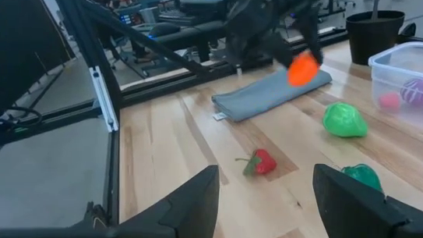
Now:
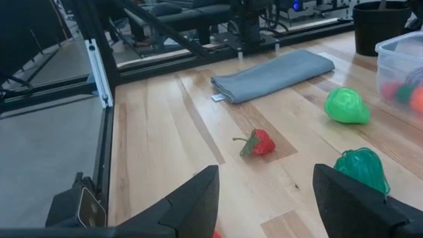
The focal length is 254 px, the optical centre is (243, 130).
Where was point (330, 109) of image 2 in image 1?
[328, 124]
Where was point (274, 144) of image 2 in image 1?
[275, 163]
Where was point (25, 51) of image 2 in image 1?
[30, 76]
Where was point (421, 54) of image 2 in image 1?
[414, 63]
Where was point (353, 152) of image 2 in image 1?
[351, 169]
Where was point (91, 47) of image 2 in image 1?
[95, 74]
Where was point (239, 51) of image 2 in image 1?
[238, 68]
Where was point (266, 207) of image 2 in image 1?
[270, 226]
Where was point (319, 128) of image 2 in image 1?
[318, 143]
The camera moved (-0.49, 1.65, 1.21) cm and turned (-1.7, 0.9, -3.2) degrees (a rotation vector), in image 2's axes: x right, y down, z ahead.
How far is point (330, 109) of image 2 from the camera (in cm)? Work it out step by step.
In image 1: (328, 124)
Lens distortion: small
With the camera's turn undone = (328, 124) rotated by (1.7, -0.9, 3.2) degrees = (324, 121)
Shift in y = 121 - 109 = 12 px
Pixels from centre = 121 - 130 = -9 px
Depth = (focal length * move down - pixels from centre * move ahead) / shift = (254 * 1.65 - (-9) * 1.21) / 12 = (419.1 - (-10.89)) / 12 = 429.99 / 12 = 35.8 cm
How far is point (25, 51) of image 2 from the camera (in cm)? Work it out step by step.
In image 1: (30, 76)
Lens distortion: small
With the camera's turn undone = (30, 76) rotated by (1.7, -0.9, 3.2) degrees = (25, 55)
Shift in y = 55 - 51 = 4 px, too small to triangulate
Estimated depth ~ 355.8 cm
